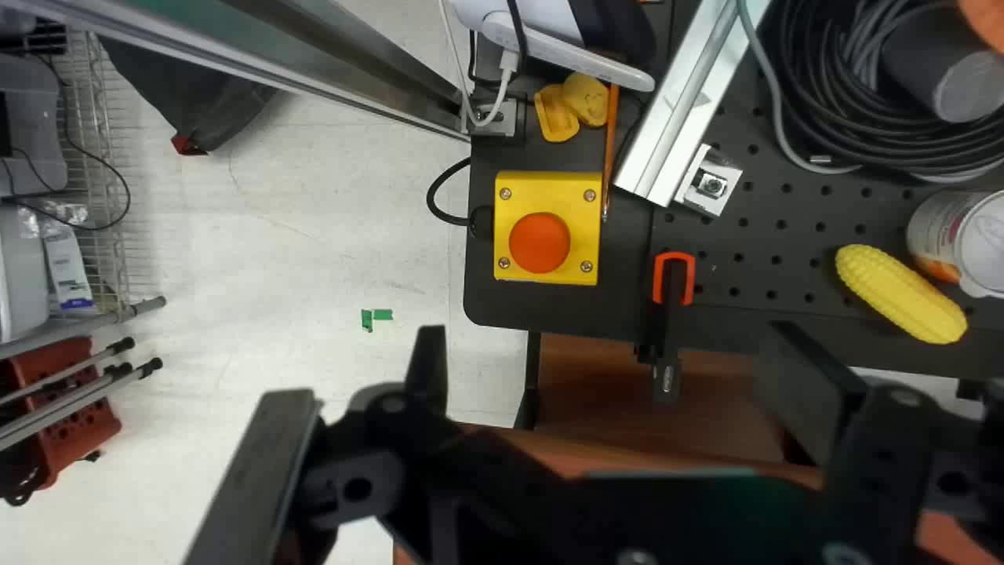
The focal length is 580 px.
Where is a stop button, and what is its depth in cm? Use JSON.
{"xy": [540, 242], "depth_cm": 35.5}
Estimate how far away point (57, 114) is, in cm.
127.1
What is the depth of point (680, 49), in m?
0.363
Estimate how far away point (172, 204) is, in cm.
130.9
